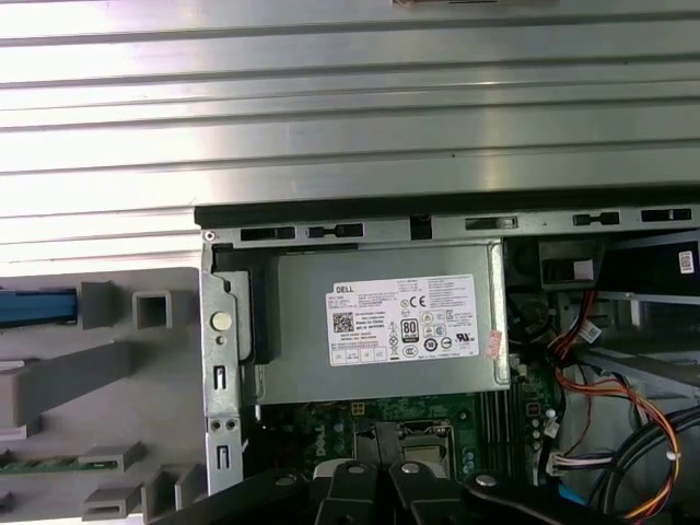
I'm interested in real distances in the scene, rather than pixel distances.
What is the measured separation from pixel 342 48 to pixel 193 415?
13.76 inches

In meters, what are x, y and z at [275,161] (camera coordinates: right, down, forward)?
(-0.067, -0.095, 0.384)

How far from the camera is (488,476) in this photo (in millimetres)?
102

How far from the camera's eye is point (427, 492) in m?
0.100

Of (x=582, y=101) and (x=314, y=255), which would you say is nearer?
(x=314, y=255)

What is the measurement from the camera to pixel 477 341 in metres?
0.224

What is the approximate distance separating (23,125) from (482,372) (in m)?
0.432

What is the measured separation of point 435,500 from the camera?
0.096m

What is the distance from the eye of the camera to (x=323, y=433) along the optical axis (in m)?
0.357

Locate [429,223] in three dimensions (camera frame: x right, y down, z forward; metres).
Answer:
(0.039, -0.022, 0.216)

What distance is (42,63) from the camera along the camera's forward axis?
0.382 metres

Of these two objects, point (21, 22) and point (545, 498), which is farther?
point (21, 22)

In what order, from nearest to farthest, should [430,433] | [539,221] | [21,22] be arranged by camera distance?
[539,221], [430,433], [21,22]

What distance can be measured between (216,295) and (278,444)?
19.1 cm

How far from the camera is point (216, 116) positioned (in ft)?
1.260

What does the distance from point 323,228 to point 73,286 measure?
0.787ft

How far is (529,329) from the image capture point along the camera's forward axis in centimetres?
36.5

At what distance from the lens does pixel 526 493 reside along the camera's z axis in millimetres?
95

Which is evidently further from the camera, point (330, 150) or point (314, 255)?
point (330, 150)

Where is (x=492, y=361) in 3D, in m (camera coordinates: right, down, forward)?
(0.074, 0.049, 0.224)

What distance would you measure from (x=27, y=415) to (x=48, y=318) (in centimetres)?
8.9

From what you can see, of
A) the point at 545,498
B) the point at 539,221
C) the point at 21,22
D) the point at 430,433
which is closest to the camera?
the point at 545,498

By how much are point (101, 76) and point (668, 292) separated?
1.545 ft
